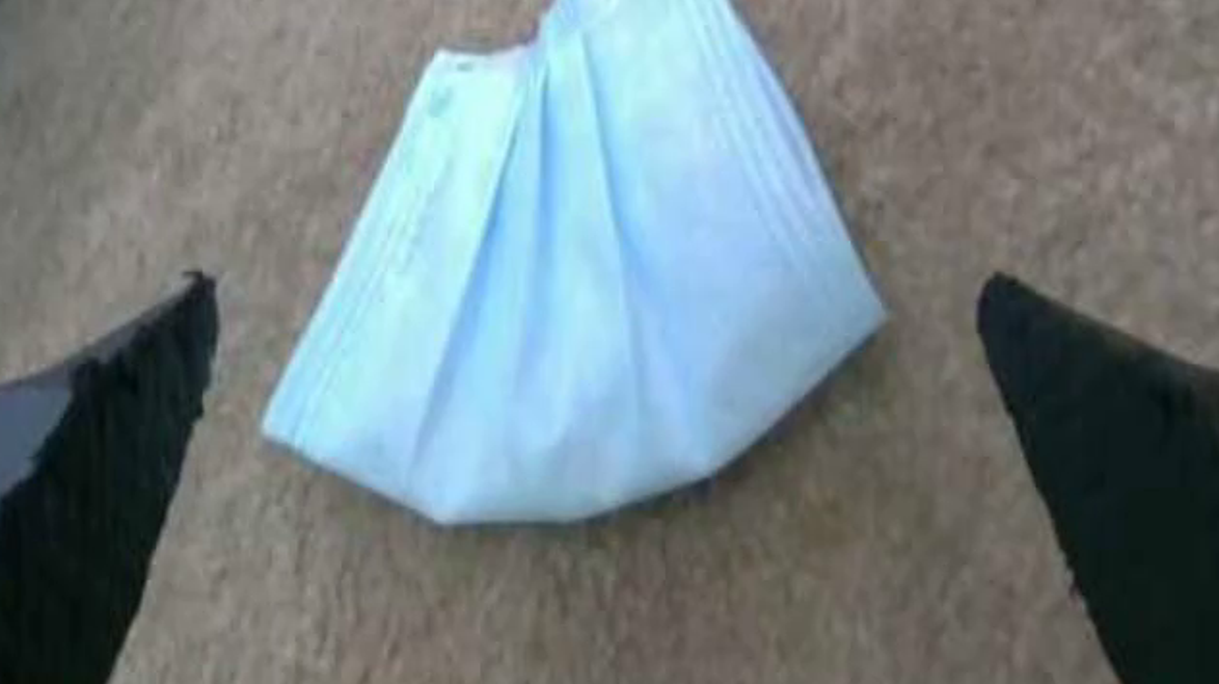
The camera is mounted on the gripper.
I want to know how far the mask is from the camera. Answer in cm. 17.8
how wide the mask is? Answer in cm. 11.0
